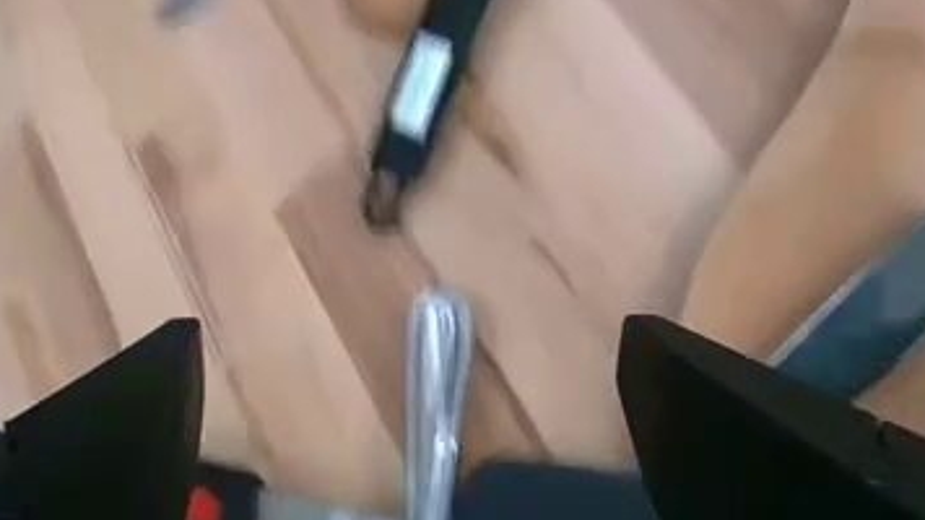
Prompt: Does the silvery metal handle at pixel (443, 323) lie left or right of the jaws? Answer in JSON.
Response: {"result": "right"}

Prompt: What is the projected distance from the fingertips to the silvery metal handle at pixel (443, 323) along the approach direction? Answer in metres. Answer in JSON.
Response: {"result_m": 0.134}

